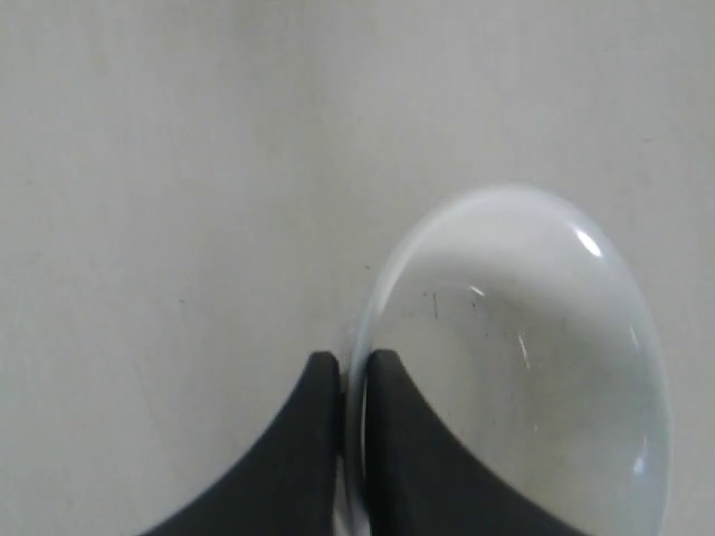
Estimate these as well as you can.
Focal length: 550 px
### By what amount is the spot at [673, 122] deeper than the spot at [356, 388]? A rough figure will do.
26 centimeters

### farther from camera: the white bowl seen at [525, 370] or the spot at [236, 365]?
the spot at [236, 365]

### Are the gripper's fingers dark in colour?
Yes, they are.

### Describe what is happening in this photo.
Two dark gripper fingers reach in from the bottom of the view, one on either side of the rim of a shiny white bowl. The bowl is at the lower right, and the rest of the view is a plain, pale greyish surface.

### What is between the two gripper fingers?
The rim of a white bowl.

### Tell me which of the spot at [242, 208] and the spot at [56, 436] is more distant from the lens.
the spot at [242, 208]

